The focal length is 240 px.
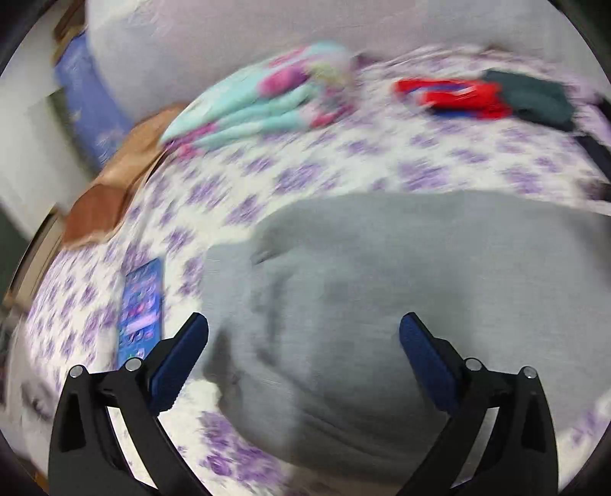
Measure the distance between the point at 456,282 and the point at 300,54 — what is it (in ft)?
1.985

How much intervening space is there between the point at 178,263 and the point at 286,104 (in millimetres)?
318

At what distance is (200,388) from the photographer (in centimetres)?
14.9

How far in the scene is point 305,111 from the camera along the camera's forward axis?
355 millimetres

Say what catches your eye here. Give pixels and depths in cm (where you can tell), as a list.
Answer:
- pale wall [228, 34]
- dark green folded cloth [535, 99]
- grey pants [382, 305]
- brown cushion [111, 198]: 36.8 cm
- bed [343, 168]: 26.9 cm
- blue phone [139, 309]: 21.6 cm

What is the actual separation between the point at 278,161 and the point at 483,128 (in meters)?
0.371

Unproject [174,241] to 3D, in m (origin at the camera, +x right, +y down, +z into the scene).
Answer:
(-0.170, -0.013, 0.277)

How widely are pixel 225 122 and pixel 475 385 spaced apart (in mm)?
504

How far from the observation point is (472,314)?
13.0cm

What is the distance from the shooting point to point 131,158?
447 mm

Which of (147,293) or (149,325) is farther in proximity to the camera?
(147,293)

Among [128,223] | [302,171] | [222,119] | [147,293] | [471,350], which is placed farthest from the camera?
[222,119]

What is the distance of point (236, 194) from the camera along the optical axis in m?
0.302

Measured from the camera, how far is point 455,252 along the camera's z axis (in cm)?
15.9

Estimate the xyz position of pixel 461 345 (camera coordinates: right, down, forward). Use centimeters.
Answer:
(10.6, 6.3, 12.2)

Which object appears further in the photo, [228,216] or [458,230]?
[228,216]

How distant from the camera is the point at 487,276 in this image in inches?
5.56

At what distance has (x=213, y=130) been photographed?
0.414 metres
